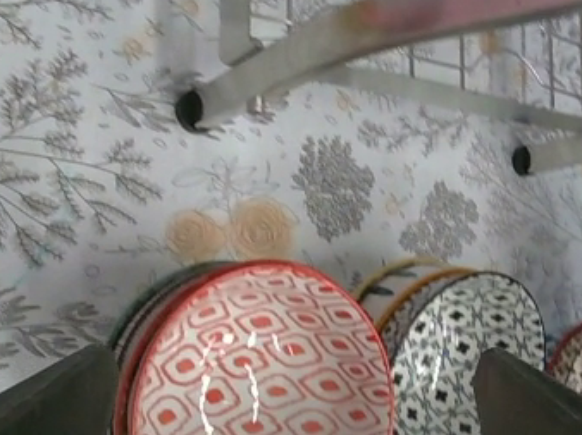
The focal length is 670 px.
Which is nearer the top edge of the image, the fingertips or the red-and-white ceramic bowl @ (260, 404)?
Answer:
The fingertips are nearer the top of the image than the red-and-white ceramic bowl @ (260, 404).
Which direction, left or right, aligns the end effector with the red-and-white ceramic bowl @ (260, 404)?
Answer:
Left, I think.
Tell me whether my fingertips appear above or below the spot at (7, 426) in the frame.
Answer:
In the frame, the fingertips are above the spot at (7, 426).
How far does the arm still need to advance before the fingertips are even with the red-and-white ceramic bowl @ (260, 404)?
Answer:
Approximately 6.9 cm.
